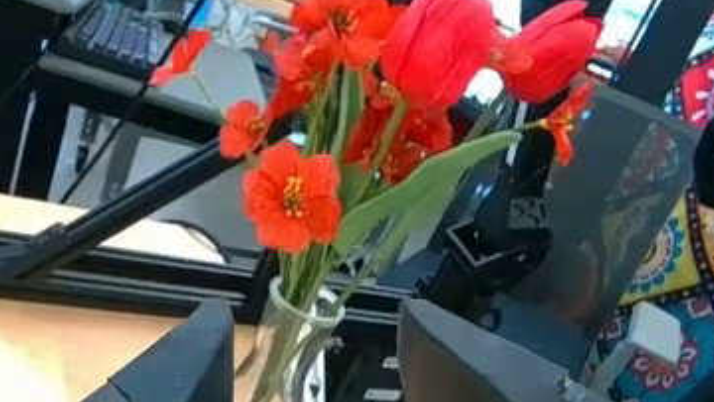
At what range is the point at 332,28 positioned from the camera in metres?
0.255

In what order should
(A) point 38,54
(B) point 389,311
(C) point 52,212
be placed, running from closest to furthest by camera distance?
(C) point 52,212, (B) point 389,311, (A) point 38,54

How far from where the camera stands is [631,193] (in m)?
1.760

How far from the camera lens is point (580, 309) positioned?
5.871ft

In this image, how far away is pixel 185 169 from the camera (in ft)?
1.576

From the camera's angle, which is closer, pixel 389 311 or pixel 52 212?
pixel 52 212

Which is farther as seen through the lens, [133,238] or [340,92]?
[133,238]

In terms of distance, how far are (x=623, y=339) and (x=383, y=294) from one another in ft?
3.821

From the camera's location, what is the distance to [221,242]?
675 mm

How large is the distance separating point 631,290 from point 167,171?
1586mm

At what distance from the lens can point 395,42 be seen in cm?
25.0

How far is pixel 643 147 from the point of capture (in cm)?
174.9

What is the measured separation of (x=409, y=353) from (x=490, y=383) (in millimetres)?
25

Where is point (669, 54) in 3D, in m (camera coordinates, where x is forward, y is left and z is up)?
(2.080, -0.909, 0.432)

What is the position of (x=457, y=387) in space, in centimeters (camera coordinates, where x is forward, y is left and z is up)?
(8.4, -1.2, -2.4)

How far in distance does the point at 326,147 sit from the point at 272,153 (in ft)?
0.196

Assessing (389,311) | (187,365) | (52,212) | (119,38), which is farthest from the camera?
(119,38)

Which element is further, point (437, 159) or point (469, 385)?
point (437, 159)

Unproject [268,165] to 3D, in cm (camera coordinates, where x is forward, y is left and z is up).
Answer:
(22.5, 3.2, 1.2)

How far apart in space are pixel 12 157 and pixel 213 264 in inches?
19.38

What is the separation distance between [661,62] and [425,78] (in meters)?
2.069

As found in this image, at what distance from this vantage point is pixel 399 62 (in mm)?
251

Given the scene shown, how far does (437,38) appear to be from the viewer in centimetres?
24.6
